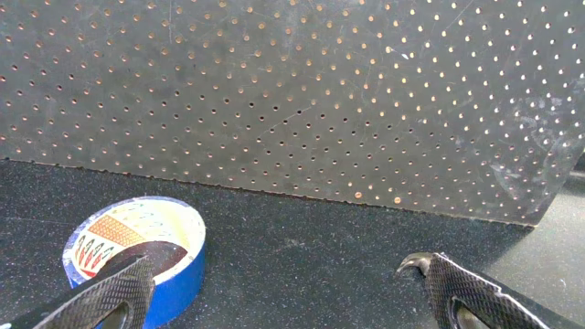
Q: Which vertical rule-of-thirds line is the pegboard at pixel (393,103) farther from: right or left?
A: Left
Q: Which way does the pegboard at pixel (393,103) travel if it's shoved outward, away from the photo's middle, left or right?
A: Right
Q: In the camera's view, which way, left or right, should the tape roll be pushed to move it away from the gripper?
A: Left
Q: Measuring the tape roll's sideways offset from the gripper along the camera's right-to-left axis, is it negative or positive?
A: Positive
